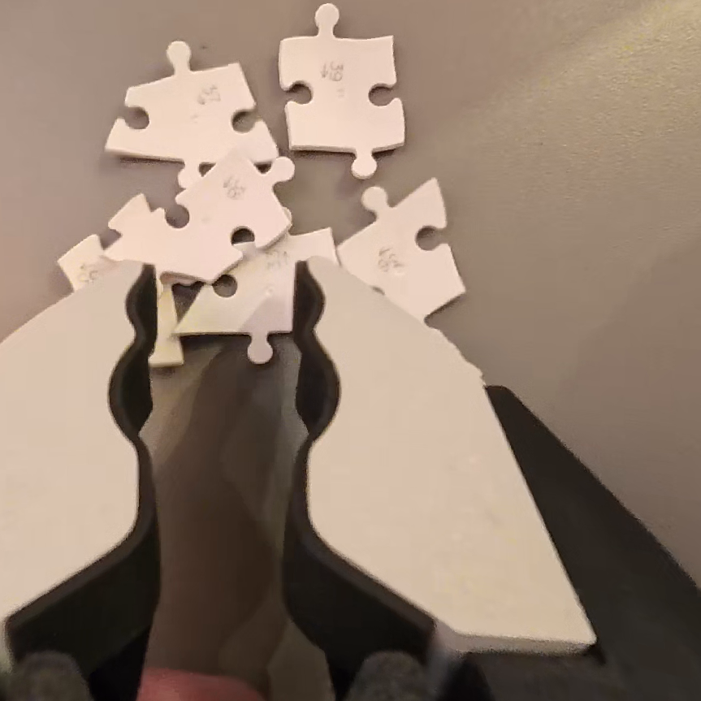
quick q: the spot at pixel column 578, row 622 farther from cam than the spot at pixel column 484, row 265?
Nope
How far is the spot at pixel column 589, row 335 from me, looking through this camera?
Approximately 163 mm
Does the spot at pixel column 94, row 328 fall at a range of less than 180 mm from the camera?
Yep
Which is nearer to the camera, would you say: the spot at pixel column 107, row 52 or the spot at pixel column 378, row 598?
The spot at pixel column 378, row 598
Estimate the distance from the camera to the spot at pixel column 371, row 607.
Approximately 69 mm
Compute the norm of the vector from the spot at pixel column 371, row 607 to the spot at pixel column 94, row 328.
Approximately 59 mm
